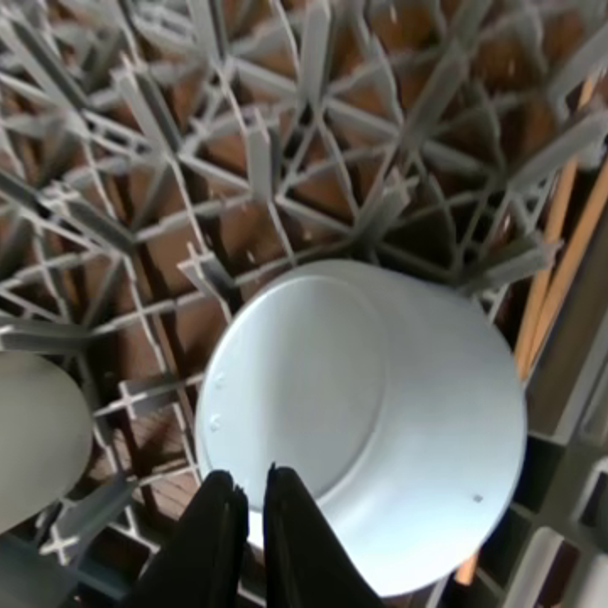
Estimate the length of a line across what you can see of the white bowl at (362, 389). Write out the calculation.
Real size ≈ 10.7 cm
Opposite edges: (212, 362), (513, 482)
Size in pixels = √((513 - 212)² + (482 - 362)²) = 324 px
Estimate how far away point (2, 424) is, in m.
0.200
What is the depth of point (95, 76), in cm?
27.9
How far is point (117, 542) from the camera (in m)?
0.262
